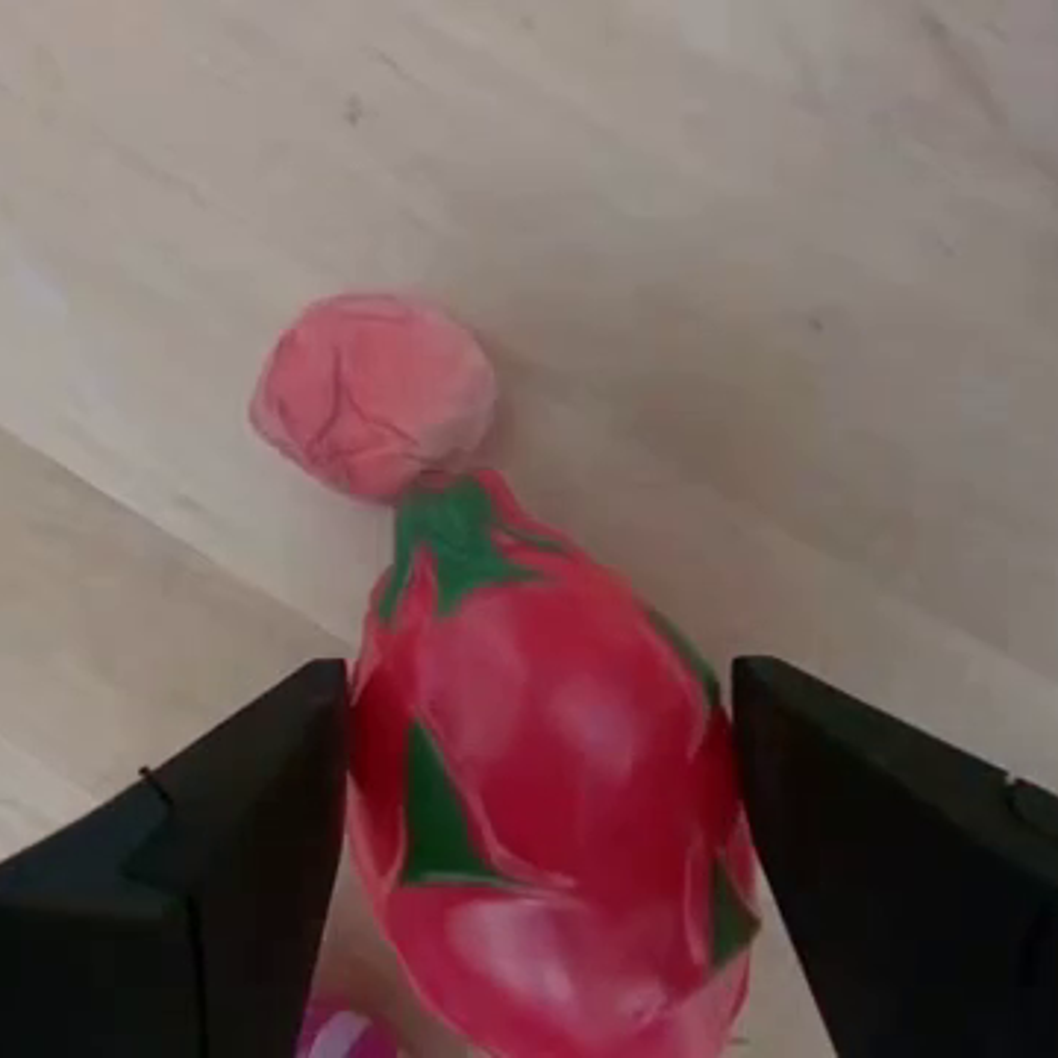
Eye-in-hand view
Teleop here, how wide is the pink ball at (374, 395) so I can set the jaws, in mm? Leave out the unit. 27
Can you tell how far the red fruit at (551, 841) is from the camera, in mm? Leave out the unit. 91
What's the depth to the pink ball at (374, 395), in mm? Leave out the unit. 113
